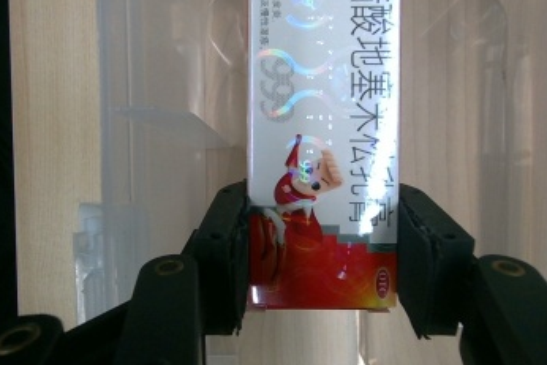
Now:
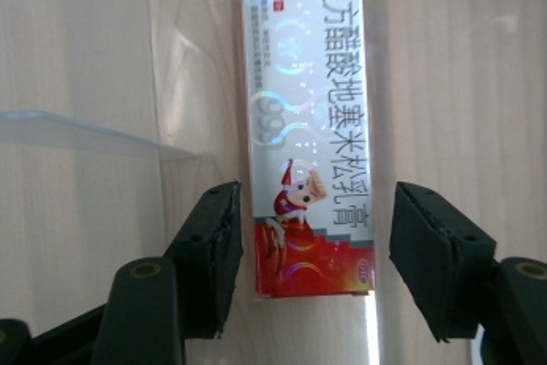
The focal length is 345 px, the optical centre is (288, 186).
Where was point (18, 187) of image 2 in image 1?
[100, 161]
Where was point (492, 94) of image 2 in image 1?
[442, 114]
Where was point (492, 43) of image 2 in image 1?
[443, 78]
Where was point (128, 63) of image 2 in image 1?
[186, 78]
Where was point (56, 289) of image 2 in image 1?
[122, 237]
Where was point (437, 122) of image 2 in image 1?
[402, 132]
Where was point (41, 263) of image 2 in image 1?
[113, 217]
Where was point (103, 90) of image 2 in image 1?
[166, 96]
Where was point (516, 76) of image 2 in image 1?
[459, 103]
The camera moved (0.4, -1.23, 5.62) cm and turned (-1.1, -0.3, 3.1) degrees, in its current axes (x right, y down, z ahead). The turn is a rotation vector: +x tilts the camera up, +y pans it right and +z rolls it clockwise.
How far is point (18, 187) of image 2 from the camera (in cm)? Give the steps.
Same point in image 1: (100, 161)
Lens distortion: small
With the camera's turn undone = (100, 161) rotated by (1.1, 0.3, -3.1) degrees = (101, 165)
Parallax in x = 101 - 18 = 83 px
Pixels from centre = 101 - 288 = -187 px
Depth = (focal length * move right - pixels from centre * move ahead) / parallax = (345 * 0.4 - (-187) * 5.62) / 83 = (138 - (-1050.94)) / 83 = 1188.94 / 83 = 14.3 cm
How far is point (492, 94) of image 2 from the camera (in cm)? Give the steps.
Same point in image 1: (442, 114)
Lens distortion: small
With the camera's turn undone = (442, 114) rotated by (1.1, 0.3, -3.1) degrees = (441, 99)
Parallax in x = 441 - 492 = -51 px
Pixels from centre = 441 - 288 = 153 px
Depth = (focal length * move right - pixels from centre * move ahead) / parallax = (345 * 0.4 - 153 * 5.62) / (-51) = (138 - 859.86) / (-51) = -721.86 / (-51) = 14.2 cm
